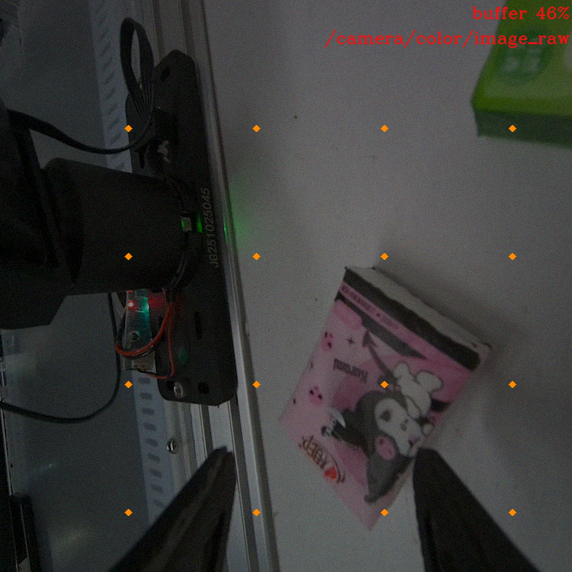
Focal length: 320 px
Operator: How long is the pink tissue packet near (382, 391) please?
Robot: ~0.072 m
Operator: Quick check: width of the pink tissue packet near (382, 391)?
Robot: ~0.049 m
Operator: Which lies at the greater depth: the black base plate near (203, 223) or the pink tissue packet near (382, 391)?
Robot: the black base plate
